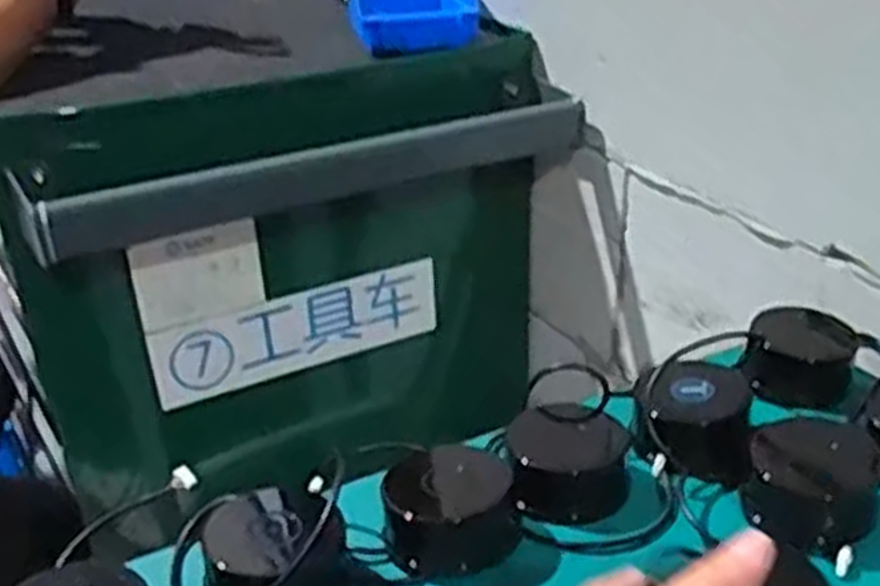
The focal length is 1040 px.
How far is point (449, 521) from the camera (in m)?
0.52
